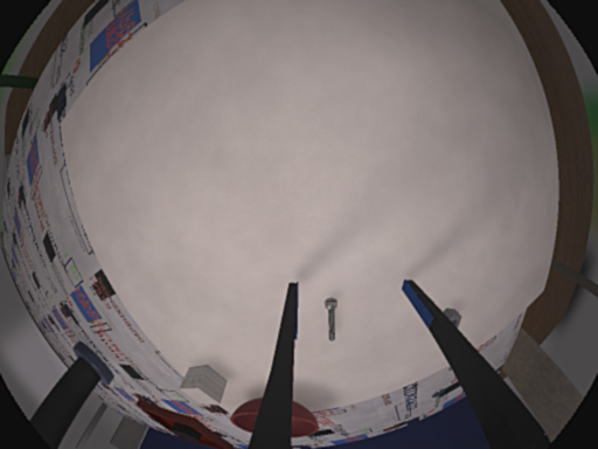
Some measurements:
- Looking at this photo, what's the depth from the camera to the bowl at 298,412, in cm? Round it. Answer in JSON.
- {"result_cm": 12}
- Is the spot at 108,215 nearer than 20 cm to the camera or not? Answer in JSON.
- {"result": true}
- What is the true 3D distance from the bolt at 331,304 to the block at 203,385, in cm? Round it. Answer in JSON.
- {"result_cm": 13}
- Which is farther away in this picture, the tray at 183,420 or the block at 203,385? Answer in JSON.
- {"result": "tray"}
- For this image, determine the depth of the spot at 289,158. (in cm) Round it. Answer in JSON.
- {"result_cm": 9}
